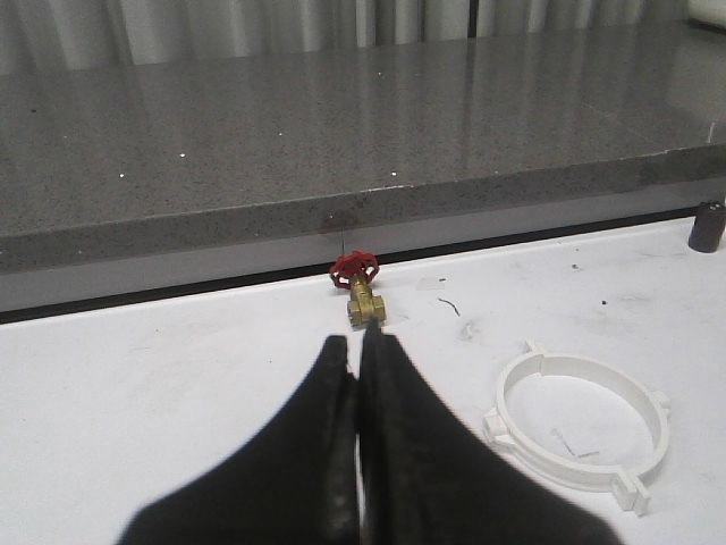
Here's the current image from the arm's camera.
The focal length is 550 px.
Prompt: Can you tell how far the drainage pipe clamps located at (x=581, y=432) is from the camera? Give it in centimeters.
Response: 42.4cm

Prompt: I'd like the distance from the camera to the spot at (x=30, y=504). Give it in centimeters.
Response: 39.0cm

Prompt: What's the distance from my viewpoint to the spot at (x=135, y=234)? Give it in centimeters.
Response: 54.6cm

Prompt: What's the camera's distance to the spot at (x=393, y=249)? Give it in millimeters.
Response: 630mm

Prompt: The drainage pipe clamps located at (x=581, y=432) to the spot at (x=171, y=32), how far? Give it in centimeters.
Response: 100.2cm

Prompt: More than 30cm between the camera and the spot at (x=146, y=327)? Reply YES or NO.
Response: YES

